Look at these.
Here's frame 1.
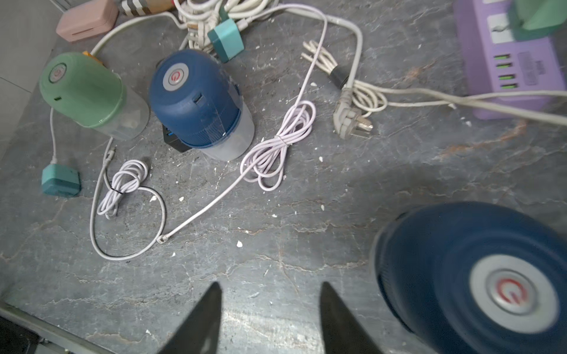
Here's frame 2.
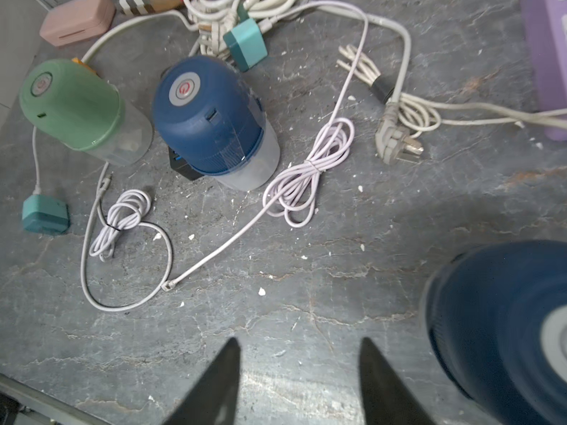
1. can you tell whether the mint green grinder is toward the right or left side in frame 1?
Left.
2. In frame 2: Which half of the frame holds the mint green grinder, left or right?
Left.
